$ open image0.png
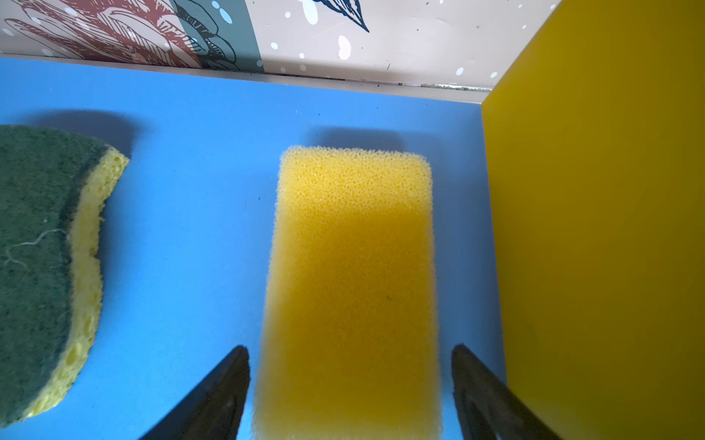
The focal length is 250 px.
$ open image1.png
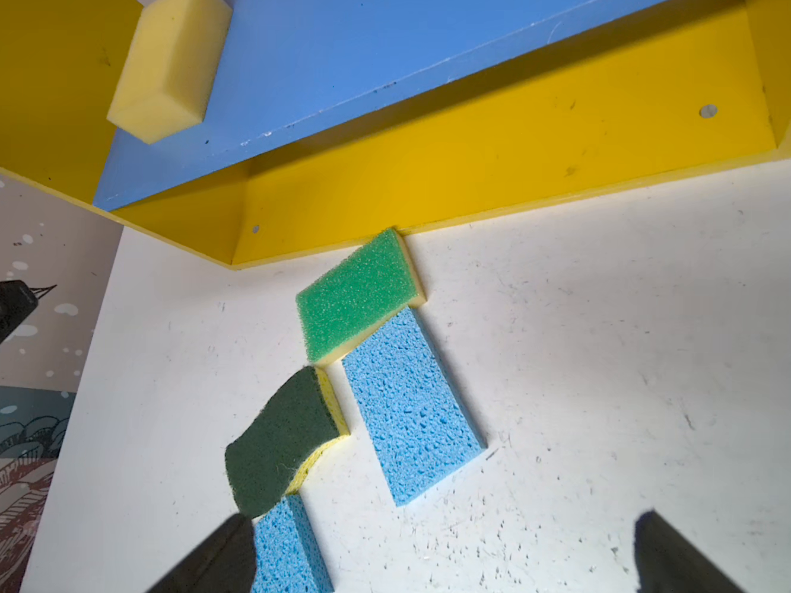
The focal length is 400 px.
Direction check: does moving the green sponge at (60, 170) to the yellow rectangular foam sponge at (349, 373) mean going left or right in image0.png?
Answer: right
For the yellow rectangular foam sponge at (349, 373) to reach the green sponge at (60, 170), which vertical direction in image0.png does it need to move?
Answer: up
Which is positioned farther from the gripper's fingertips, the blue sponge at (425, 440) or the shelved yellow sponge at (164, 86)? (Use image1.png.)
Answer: shelved yellow sponge
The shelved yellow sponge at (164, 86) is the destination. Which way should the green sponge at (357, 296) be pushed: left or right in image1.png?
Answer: left
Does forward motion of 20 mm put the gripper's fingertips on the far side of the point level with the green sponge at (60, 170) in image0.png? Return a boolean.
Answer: False
